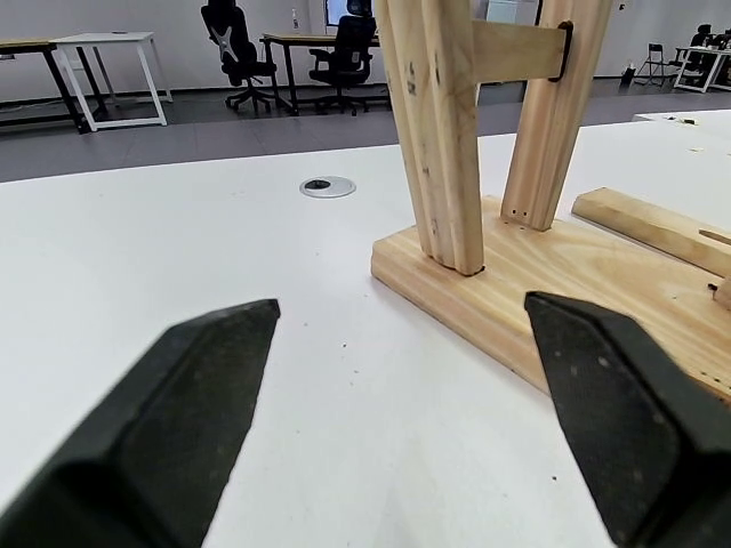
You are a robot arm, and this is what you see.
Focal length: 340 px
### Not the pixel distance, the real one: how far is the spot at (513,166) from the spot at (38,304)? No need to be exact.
About 33 centimetres.

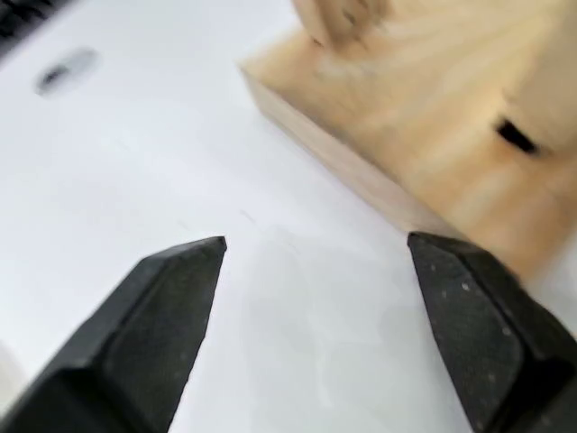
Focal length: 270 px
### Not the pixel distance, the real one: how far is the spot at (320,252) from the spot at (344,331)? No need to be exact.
About 3 centimetres.

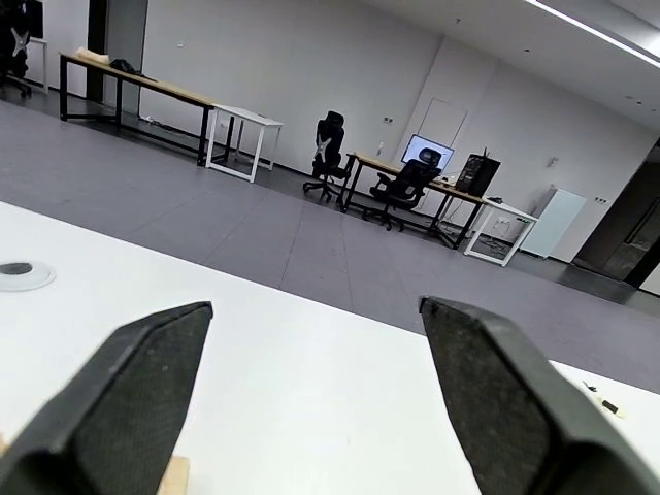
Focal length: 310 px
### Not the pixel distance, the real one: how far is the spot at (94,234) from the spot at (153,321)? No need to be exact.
About 40 centimetres.

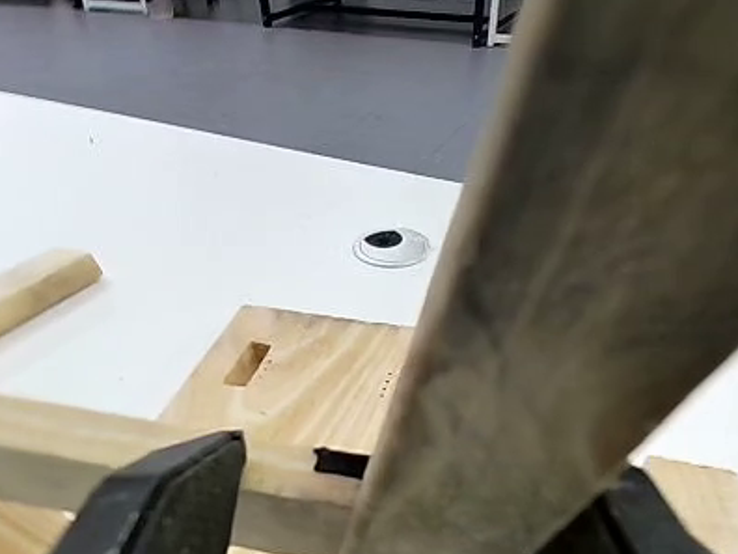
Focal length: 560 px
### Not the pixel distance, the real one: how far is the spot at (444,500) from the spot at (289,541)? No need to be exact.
About 5 centimetres.

